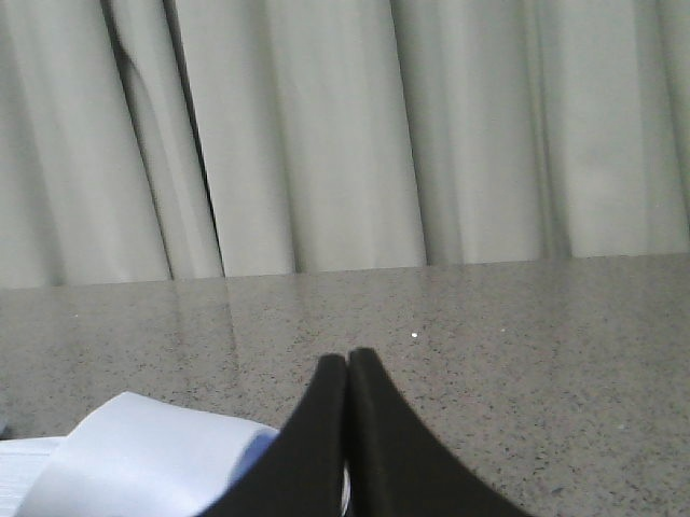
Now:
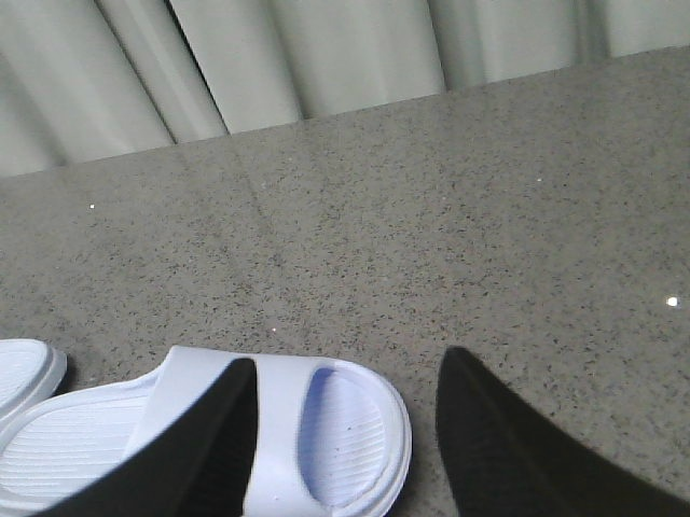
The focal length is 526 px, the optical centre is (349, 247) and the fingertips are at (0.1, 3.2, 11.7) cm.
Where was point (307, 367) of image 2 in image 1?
[249, 430]
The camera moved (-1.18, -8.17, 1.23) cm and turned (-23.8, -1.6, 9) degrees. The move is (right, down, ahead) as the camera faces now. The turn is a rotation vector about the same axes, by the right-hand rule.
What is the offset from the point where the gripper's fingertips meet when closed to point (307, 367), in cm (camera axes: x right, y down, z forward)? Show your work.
Match in image 1: (249, 430)
Lens distortion: small
Corrected for the turn = (249, 430) rotated by (23.8, 1.6, -9) degrees = (281, 216)
Shift in y = 216 − 367 = -151 px
Pixels from centre = 216 − 247 = -31 px
Depth = (focal length × move down − pixels from centre × move ahead) / shift = (526 × (-8.17) − (-31) × 1.23) / (-151) = (-4297.42 − (-38.13)) / (-151) = -4259.29 / (-151) = 28.2 cm
Right of the camera = (x − centre x) × depth / focal length = (307 − 349) × 28.2 / 526 = -2.3 cm
Down from the camera = (y − centre y) × depth / focal length = (367 − 247) × 28.2 / 526 = 6.4 cm
From the fingertips = (right, down, depth) − fingertips = (-2.3, 6.4, 28.2) − (0.1, 3.2, 11.7) = (-2.4, 3.2, 16.5) cm
Between the fingers? no
